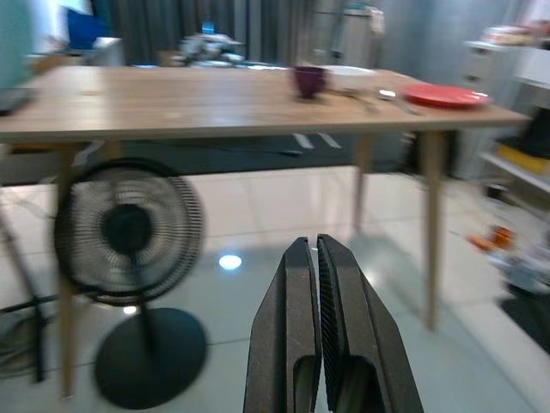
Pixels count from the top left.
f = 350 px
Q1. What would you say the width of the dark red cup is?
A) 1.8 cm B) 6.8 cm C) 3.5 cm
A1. B

